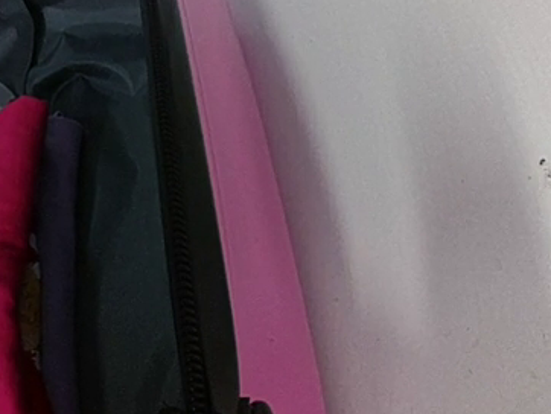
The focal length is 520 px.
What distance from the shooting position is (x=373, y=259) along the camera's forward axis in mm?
205

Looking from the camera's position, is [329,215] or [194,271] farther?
[329,215]

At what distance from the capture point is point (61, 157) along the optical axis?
232 millimetres

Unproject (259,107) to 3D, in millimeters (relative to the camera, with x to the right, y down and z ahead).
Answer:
(-8, -52, 268)

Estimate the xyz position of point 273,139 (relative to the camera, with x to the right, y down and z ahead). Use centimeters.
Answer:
(-0.1, -3.3, 25.6)

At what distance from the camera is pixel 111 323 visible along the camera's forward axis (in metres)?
0.200

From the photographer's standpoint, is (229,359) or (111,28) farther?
(111,28)

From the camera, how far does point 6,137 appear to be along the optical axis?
222 mm

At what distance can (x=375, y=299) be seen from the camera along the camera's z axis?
19.8cm

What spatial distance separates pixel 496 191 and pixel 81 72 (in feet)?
0.729

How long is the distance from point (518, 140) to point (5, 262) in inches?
8.35

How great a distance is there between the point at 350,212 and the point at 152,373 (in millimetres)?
103

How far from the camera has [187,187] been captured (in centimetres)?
11.3

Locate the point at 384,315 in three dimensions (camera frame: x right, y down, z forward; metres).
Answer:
(0.042, 0.041, 0.194)

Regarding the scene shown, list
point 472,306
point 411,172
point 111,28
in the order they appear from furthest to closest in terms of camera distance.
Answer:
point 111,28 → point 411,172 → point 472,306

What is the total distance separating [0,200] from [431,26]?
0.701 feet

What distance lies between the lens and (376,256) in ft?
0.672

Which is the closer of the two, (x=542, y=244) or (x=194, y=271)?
(x=194, y=271)

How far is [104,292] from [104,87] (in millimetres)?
114

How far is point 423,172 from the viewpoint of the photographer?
8.20 inches

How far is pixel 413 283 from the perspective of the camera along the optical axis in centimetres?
19.3

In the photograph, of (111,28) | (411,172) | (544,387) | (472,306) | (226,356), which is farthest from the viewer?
(111,28)

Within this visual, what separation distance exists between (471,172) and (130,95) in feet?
0.538
